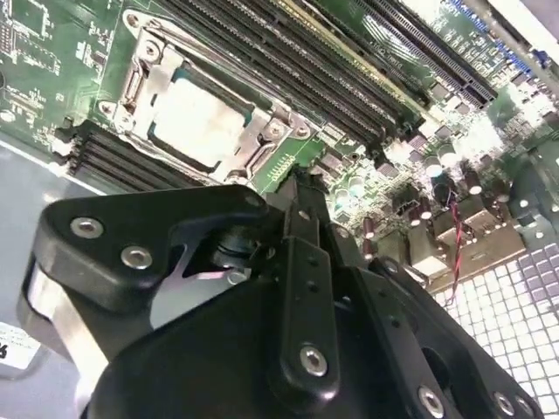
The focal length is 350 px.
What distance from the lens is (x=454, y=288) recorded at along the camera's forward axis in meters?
0.182

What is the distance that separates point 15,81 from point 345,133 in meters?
0.183

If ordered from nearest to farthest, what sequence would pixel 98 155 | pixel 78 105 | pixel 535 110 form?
1. pixel 535 110
2. pixel 78 105
3. pixel 98 155

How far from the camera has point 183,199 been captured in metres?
0.095

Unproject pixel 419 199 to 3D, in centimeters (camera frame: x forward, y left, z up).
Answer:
(19.8, -8.1, 0.5)

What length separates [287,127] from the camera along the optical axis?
178 millimetres

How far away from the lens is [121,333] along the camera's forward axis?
0.066 m

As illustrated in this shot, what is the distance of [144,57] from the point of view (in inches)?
6.39

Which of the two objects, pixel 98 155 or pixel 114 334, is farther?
pixel 98 155

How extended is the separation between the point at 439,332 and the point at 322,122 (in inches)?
4.57

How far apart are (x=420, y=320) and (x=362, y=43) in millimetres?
114

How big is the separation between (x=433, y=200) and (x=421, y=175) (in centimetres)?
2.0

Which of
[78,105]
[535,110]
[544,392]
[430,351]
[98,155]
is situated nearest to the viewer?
[430,351]

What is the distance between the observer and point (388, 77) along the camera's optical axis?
0.506 feet

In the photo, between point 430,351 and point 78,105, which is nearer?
point 430,351

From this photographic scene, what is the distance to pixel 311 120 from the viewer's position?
17.7 cm

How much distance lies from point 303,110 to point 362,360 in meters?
0.129

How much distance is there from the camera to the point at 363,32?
0.473ft

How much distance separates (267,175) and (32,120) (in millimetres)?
146

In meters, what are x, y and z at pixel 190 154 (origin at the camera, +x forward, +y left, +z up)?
(0.196, 0.049, 0.030)

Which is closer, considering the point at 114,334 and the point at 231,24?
the point at 114,334

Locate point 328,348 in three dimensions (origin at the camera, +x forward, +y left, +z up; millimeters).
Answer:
(66, -10, -27)

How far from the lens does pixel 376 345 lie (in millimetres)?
74
